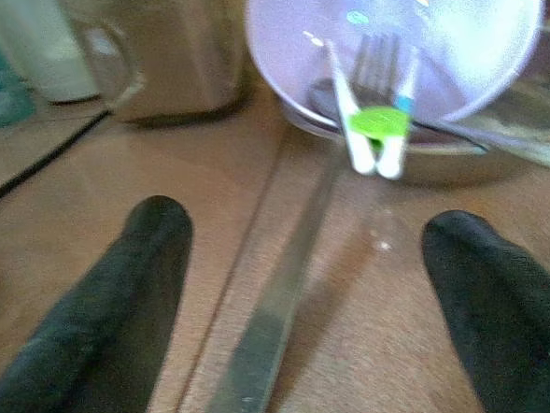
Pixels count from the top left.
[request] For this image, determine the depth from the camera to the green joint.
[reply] ~14.7 cm.
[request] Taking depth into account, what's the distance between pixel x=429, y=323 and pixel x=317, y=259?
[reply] ~5.0 cm.
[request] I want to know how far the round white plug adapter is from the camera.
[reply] Round white plug adapter not found.
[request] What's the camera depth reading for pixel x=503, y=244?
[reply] ~7.7 cm.
